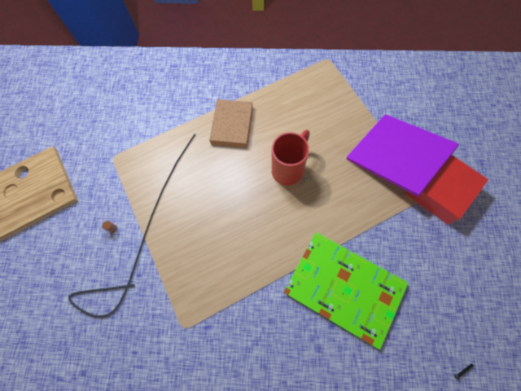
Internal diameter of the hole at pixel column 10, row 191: 32 millimeters
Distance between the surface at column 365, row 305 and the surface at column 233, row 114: 472 millimeters
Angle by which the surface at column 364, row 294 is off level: 0°
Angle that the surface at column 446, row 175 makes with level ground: 0°
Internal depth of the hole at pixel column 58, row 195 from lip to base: 10 millimeters
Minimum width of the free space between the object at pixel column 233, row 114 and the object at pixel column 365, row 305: 236 millimeters
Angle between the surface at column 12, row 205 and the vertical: 90°
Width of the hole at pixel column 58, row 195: 29 millimeters
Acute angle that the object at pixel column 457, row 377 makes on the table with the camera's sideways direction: 32°
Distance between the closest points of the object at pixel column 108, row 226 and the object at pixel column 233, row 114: 259 millimeters
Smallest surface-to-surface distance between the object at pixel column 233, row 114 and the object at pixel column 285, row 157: 68 millimeters
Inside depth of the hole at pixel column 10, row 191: 6 millimeters
